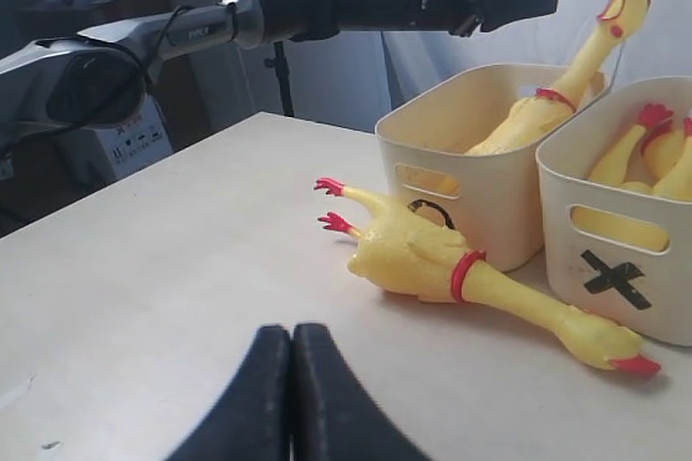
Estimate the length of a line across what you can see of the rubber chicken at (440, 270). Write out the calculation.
Physical size ≈ 37.0 cm
Edge pixels: (329, 213), (643, 374)
Size in the image = sqrt((643 - 329)^2 + (374 - 213)^2) = 353 px
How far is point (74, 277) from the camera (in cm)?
81.0
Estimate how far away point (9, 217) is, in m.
1.71
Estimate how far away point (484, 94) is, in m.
0.77
